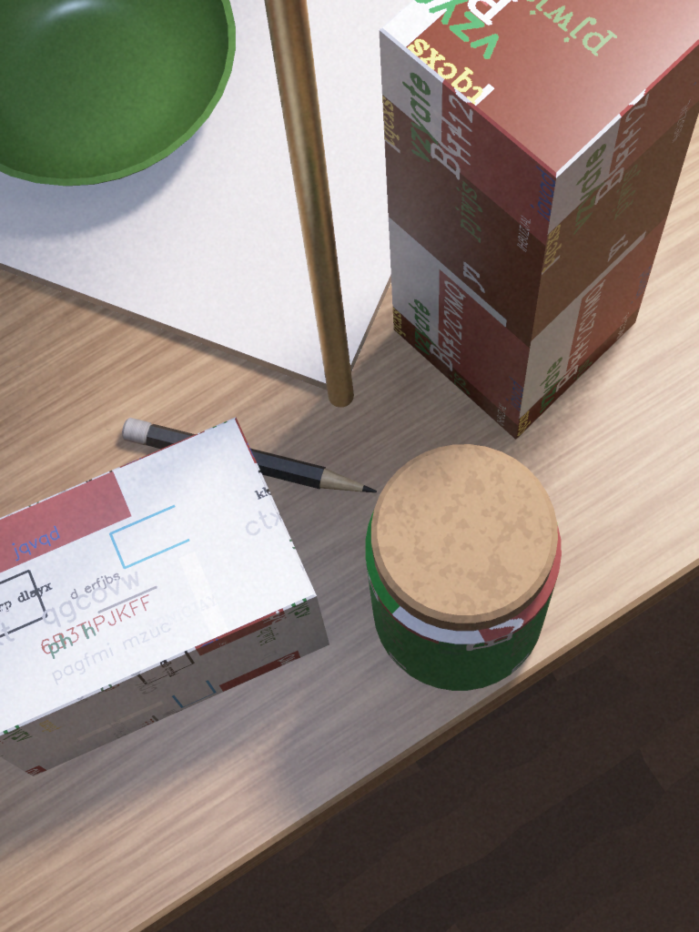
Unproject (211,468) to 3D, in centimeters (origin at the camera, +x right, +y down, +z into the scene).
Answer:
(-4.6, 0.1, 54.1)

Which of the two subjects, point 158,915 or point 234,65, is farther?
point 234,65

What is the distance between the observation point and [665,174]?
1.661 feet

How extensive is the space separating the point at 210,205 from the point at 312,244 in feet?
0.55

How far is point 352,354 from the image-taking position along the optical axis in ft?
2.05

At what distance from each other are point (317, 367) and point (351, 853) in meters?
0.70

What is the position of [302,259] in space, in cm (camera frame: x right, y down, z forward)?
(-1.9, -8.2, 64.0)

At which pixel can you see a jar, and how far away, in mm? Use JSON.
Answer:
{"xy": [461, 565], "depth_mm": 497}

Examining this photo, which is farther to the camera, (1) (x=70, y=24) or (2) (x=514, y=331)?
(1) (x=70, y=24)

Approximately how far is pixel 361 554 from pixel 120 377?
0.394 ft

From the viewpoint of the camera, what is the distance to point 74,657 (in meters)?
0.52

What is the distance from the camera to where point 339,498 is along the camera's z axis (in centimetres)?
61.5

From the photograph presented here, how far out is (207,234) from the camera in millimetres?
646

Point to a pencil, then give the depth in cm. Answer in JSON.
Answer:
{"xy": [264, 459], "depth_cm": 61.3}

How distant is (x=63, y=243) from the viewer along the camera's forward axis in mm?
647

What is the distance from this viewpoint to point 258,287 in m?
0.64

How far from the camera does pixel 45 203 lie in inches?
25.73

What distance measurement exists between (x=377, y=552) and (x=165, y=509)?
8.0 cm

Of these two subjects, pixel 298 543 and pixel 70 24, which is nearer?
pixel 298 543
